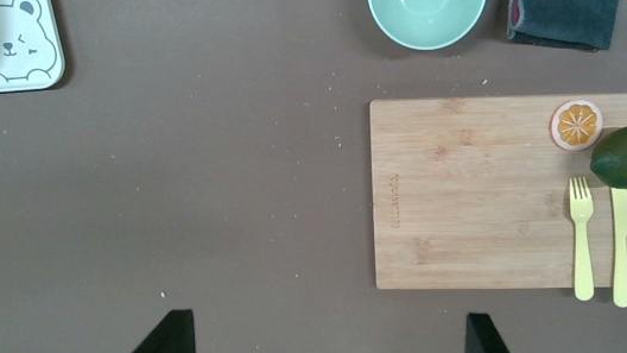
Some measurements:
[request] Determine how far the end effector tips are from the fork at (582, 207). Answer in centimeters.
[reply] Approx. 44.9 cm
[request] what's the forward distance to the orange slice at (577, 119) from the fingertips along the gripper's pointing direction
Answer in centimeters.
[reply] Approx. 35.6 cm
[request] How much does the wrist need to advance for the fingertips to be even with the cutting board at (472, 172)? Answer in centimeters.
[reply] Approx. 37.6 cm
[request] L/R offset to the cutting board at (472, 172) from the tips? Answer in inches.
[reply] Right 5.5 in
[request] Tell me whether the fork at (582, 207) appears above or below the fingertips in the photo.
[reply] Above
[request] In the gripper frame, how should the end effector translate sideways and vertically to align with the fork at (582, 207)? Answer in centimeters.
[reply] Right 26.5 cm, then down 4.1 cm
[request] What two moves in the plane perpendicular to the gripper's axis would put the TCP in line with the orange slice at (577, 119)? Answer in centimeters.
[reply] Right 25.2 cm, then up 6.0 cm
